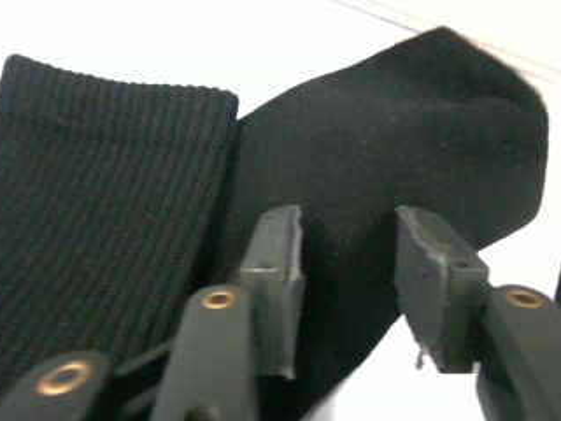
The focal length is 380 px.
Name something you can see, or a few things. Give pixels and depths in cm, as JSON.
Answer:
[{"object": "ribbed cuff", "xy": [78, 202], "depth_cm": 11.8}]

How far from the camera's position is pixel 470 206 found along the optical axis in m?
0.100

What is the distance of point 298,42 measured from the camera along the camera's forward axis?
0.129 m

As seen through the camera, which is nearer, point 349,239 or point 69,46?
point 349,239

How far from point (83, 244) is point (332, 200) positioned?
0.072 m

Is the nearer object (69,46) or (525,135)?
(525,135)

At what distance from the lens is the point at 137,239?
101 mm

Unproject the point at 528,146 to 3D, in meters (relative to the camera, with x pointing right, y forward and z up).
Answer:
(0.072, 0.104, 0.019)

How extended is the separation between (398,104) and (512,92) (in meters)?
0.036

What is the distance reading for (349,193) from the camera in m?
0.099

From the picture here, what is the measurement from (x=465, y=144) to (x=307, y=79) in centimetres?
5.2

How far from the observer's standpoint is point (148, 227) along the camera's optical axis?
0.100 metres

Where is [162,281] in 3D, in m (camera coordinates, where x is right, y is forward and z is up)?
(-0.029, 0.097, -0.017)

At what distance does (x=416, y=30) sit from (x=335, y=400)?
4.43 inches

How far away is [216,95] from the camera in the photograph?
0.394 feet

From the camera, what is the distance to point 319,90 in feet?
0.365

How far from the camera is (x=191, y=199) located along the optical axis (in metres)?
0.102

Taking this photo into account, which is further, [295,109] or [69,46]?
[69,46]
